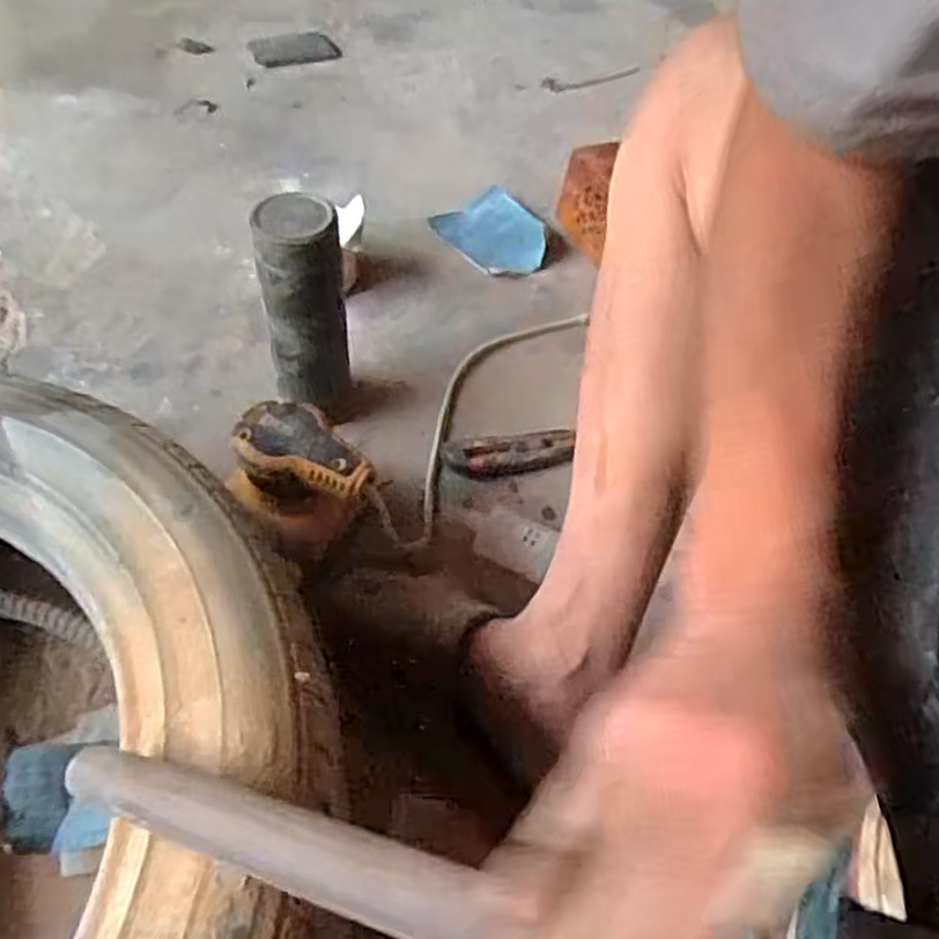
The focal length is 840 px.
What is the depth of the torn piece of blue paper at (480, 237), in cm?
98.4
